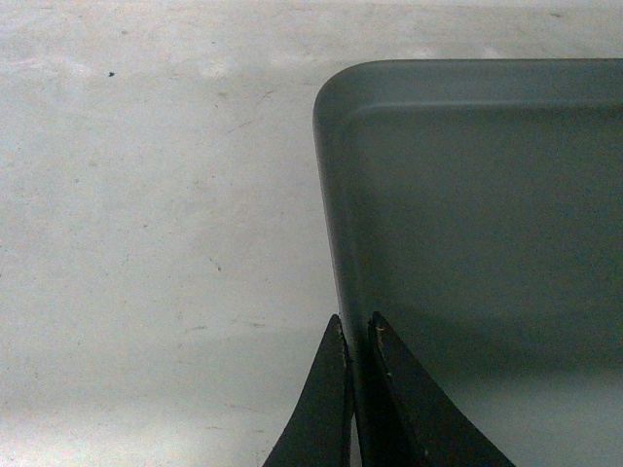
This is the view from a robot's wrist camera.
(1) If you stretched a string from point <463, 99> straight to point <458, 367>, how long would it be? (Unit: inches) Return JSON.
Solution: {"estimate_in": 4.5}
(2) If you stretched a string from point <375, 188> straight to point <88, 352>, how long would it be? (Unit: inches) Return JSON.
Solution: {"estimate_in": 4.0}
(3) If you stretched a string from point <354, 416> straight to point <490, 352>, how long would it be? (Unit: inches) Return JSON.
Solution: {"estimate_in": 1.7}
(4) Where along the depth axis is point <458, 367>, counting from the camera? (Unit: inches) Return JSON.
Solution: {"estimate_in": 4.0}
